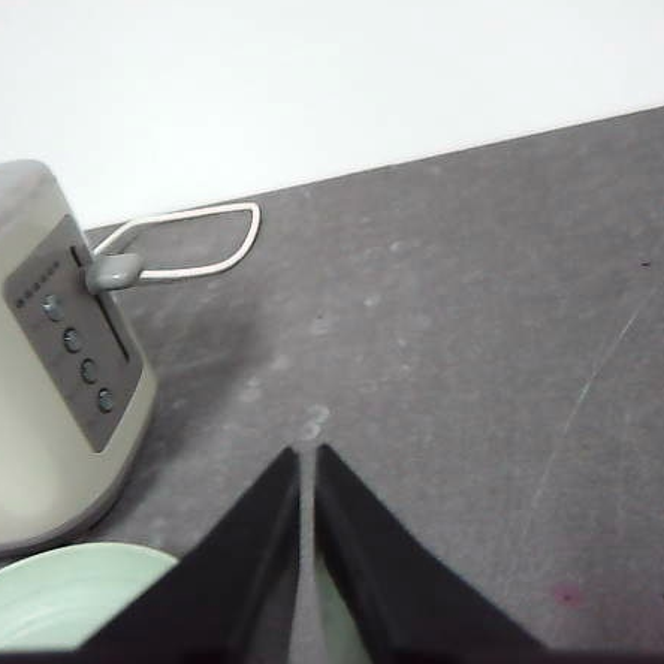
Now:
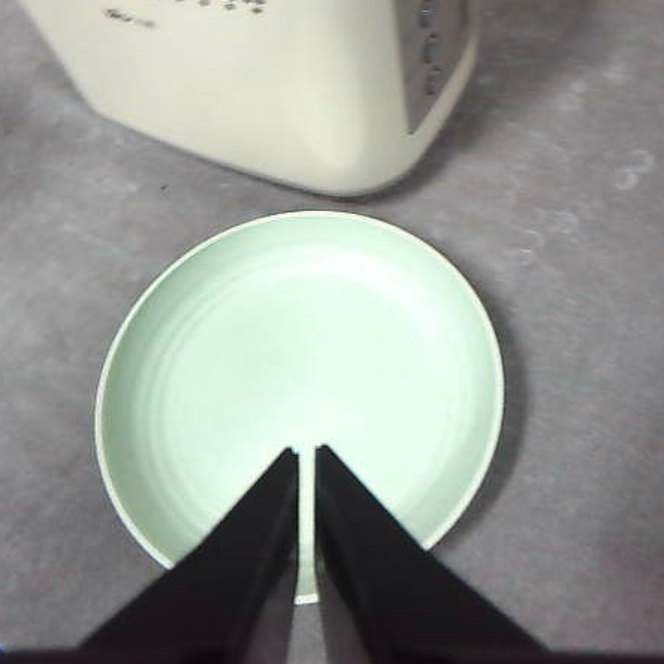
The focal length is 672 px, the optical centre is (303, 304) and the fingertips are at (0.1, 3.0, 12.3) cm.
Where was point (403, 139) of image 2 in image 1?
[91, 459]
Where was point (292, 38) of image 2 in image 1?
out of view
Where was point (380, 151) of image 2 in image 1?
[71, 478]
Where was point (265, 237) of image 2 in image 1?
out of view
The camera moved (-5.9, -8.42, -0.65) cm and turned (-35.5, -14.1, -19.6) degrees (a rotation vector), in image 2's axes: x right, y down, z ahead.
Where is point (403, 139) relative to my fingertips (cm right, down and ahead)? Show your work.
Same point in image 1: (91, 459)
Lens distortion: small
Without the rotation = (91, 459) rotated by (35.5, 14.1, 19.6) degrees = (290, -22)
Shift in y = -22 − 139 = -161 px
Pixels from centre = -22 − 304 = -326 px
Depth = (focal length × move down − pixels from centre × move ahead) / shift = (672 × (-8.42) − (-326) × (-0.65)) / (-161) = (-5658.24 − 211.9) / (-161) = -5870.14 / (-161) = 36.5 cm
Right of the camera = (x − centre x) × depth / focal length = (403 − 303) × 36.5 / 672 = 5.4 cm
Down from the camera = (y − centre y) × depth / focal length = (139 − 304) × 36.5 / 672 = -9.0 cm
Offset = (right, down, depth) − fingertips = (5.4, -9.0, 36.5) − (0.1, 3.0, 12.3) = (5.3, -12.0, 24.2) cm
Between the fingers? no
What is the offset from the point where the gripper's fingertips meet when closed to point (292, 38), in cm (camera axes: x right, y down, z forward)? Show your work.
Same point in image 1: out of view, so can't triangulate
Depth ≈ 29.3 cm
Right of the camera = (x − centre x) × depth / focal length = (292 − 303) × 29.3 / 672 = -0.5 cm
Down from the camera = (y − centre y) × depth / focal length = (38 − 304) × 29.3 / 672 = -11.6 cm
Offset = (right, down, depth) − fingertips = (-0.5, -11.6, 29.3) − (0.1, 3.0, 12.3) = (-0.6, -14.6, 17.0) cm
Between the fingers? no
